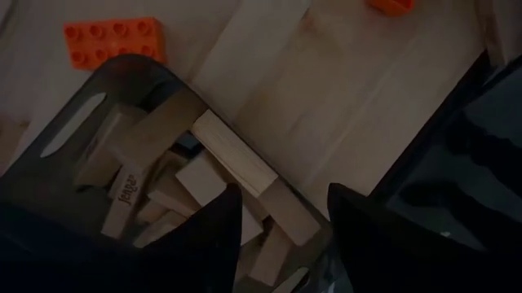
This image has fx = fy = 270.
Is the gripper misaligned with the wooden block @ column 231, row 150 by more than 5 cm? Answer in JSON.

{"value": false}

In the direction the gripper is pointing, would moving 7 cm take the fingertips beyond the small red-orange block @ column 100, row 40? Answer in JSON.

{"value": false}

To reach the small red-orange block @ column 100, row 40, does the wooden block @ column 231, row 150 need to go left or right, judging by the image? Answer in JSON.

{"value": "left"}

Using the wooden block @ column 231, row 150 as the anchor, which vertical direction in the image is the small red-orange block @ column 100, row 40? Answer up or down. Answer in JSON.

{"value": "up"}

